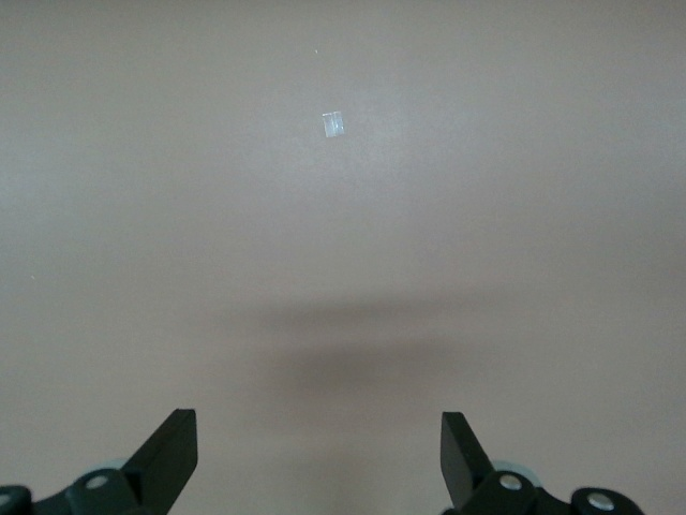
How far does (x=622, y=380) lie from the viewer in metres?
0.57

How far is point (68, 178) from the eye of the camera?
562 millimetres

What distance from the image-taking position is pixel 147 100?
1.774ft

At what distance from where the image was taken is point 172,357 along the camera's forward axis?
1.960 feet

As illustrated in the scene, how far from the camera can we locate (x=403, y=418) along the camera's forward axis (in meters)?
0.59

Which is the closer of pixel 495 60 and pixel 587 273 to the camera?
pixel 495 60

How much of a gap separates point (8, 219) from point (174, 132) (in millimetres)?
271

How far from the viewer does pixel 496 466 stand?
0.60 m

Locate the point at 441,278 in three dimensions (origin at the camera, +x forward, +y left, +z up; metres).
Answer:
(0.561, -0.128, -0.022)

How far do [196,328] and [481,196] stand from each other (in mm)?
431

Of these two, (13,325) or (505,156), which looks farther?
(13,325)

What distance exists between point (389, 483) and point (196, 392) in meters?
0.32

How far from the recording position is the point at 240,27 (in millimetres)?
521

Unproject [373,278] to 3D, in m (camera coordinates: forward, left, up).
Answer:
(0.565, -0.037, -0.022)

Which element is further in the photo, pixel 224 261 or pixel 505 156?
pixel 224 261

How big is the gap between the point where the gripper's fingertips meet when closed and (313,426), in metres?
0.48

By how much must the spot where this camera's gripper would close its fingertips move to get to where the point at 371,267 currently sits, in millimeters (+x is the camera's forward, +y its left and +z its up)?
(399, -44, 55)

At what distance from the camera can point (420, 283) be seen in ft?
1.85

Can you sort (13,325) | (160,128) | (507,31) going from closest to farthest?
(507,31) → (160,128) → (13,325)

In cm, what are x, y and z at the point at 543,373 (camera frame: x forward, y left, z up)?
(57.5, -27.5, -15.5)

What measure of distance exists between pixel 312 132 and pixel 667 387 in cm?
59.6

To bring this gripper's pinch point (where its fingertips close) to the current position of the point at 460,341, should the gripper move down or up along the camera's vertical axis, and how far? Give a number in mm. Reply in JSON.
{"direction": "down", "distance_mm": 48}

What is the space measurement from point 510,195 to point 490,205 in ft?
0.09

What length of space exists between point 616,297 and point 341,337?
1.234 feet

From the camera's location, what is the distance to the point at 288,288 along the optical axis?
1.879 feet

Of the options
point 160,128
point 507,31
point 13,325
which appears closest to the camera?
point 507,31

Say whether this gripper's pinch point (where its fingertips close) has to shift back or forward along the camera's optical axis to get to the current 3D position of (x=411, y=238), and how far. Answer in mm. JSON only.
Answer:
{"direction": "forward", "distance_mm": 390}
